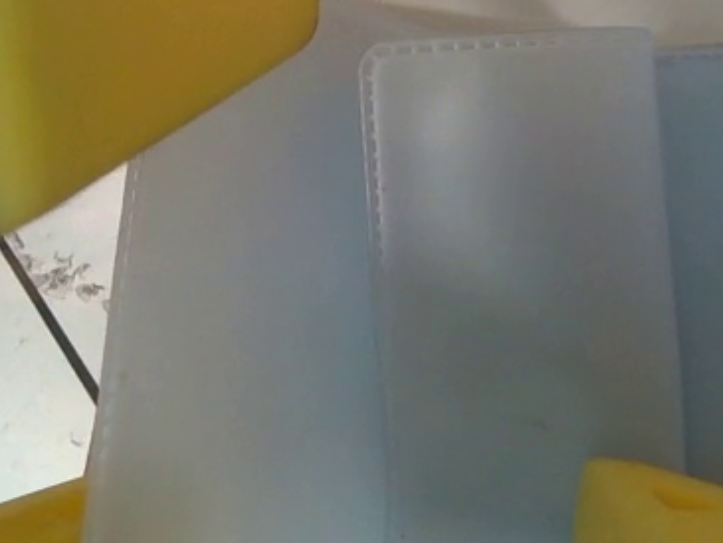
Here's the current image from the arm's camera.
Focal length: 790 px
Input: Looking at this photo, what's the depth of the translucent sleeve @ column 512, row 329?
Output: Around 0.103 metres
Input: Distance of the surface at column 62, row 264 from the lens?
Output: Around 0.206 metres
Input: checking depth order, the surface at column 718, row 74 or the surface at column 115, row 232 nearer the camera?
Output: The surface at column 718, row 74
Input: Kindly provide the distance between the translucent sleeve @ column 512, row 329 and the surface at column 694, row 333.
Output: Around 0.023 metres
Input: If you measured from the camera, would the surface at column 506, row 476 or the surface at column 84, row 296 be closer?
Output: The surface at column 506, row 476
